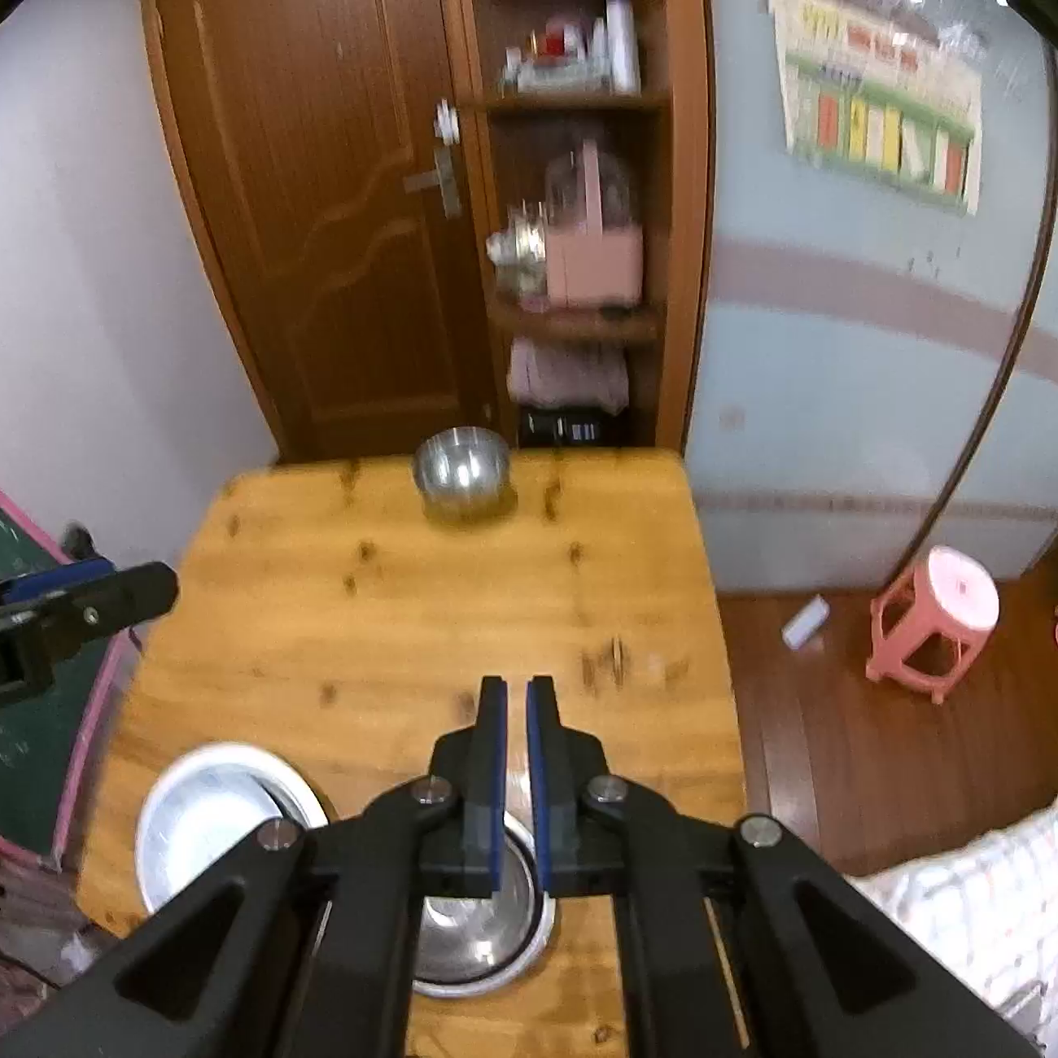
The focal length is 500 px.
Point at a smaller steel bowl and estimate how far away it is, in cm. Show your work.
Position in the image: (460, 468)
Edges: (413, 473), (509, 473)
Size in the image = 509 - 413 = 96 px
Real size ≈ 11.0 cm
Depth = focal length * real size / size in the image = 500 * 11.0 / 96 = 57.3 cm
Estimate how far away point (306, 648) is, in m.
0.483
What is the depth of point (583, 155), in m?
0.607
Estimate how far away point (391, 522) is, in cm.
58.6
